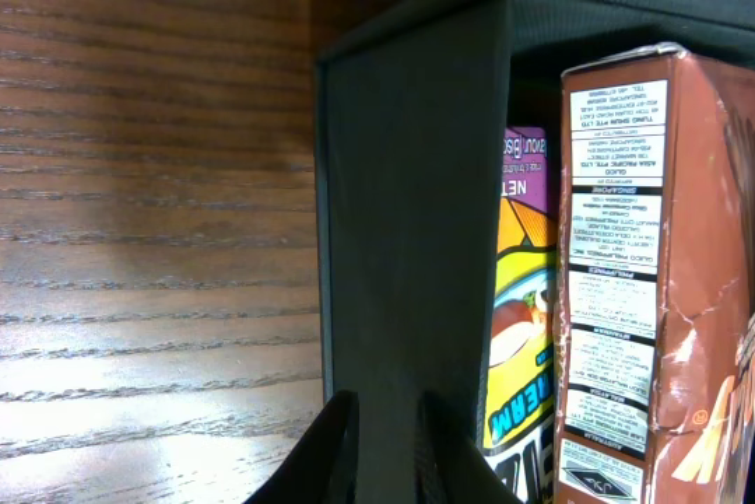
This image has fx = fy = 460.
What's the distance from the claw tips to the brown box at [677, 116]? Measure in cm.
Estimated at 8.2cm.
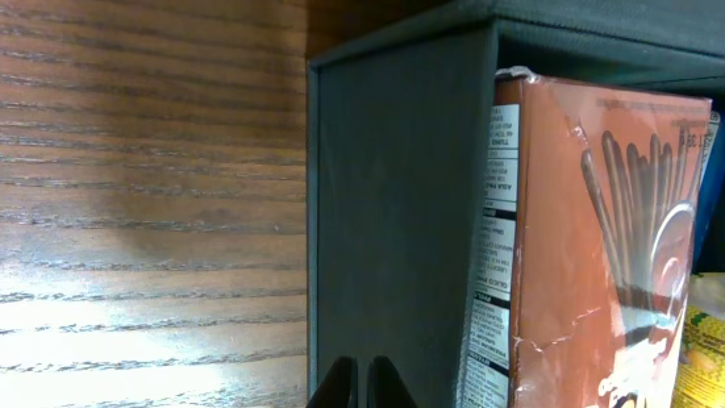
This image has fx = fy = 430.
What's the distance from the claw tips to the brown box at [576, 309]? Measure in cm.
Estimated at 4.8cm.
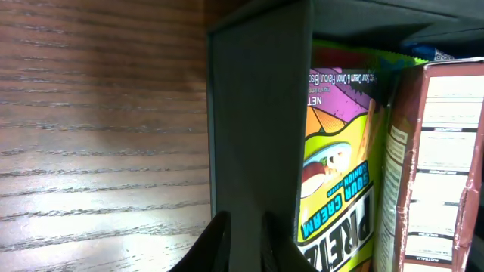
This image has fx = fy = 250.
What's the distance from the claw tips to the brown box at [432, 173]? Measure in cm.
Estimated at 12.0cm.
